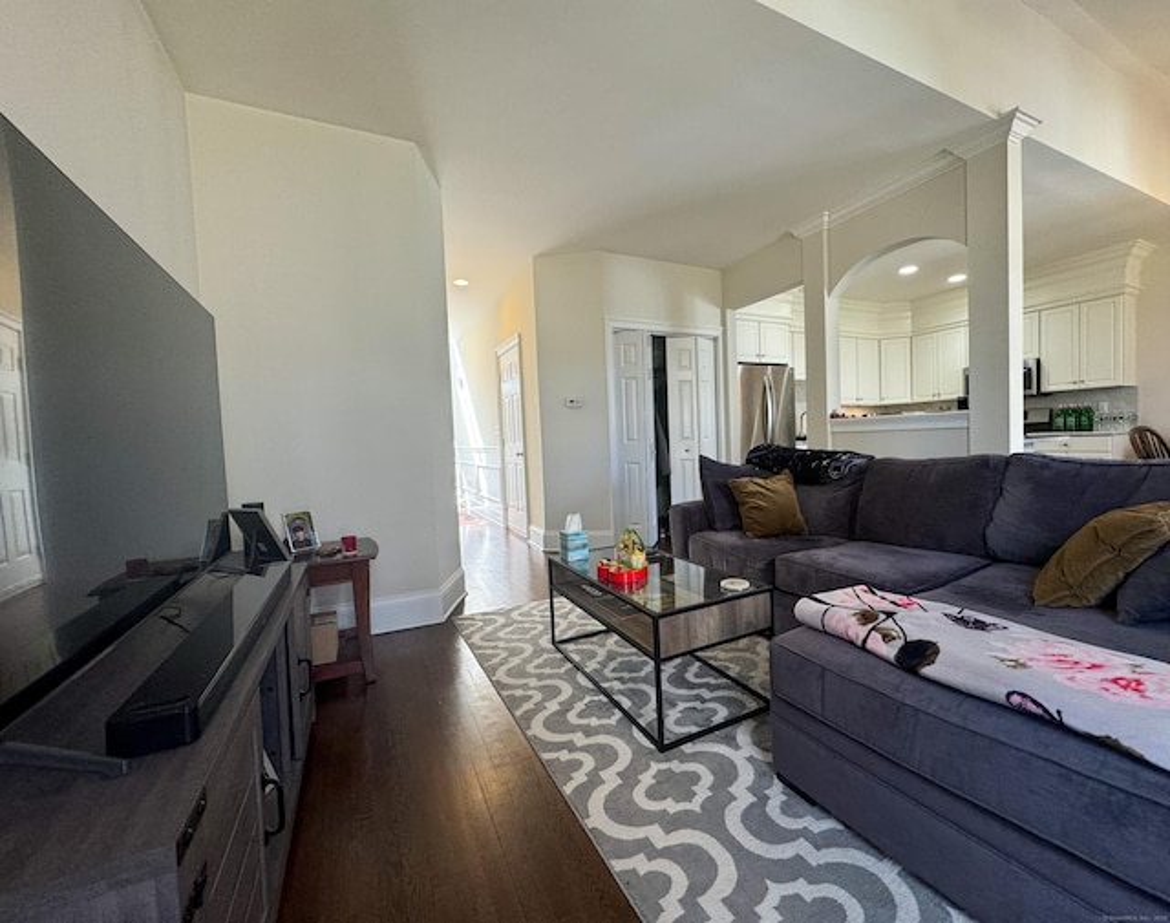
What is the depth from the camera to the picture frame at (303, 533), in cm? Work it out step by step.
Edges: (296, 511), (304, 550)
True size parallel to the image plane: about 18.4 cm
Size in pixels = sqrt((304 - 296)^2 + (550 - 511)^2) = 40 px
Focal length: about 500 px
Distance = focal length * true size / size in pixels = 500 * 18.4 / 40 = 230.0 cm
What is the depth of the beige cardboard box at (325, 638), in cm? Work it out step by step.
Edges: (323, 611), (326, 664)
True size parallel to the image plane: about 23.1 cm
Size in pixels = sqrt((326 - 323)^2 + (664 - 611)^2) = 53 px
Distance = focal length * true size / size in pixels = 500 * 23.1 / 53 = 217.9 cm
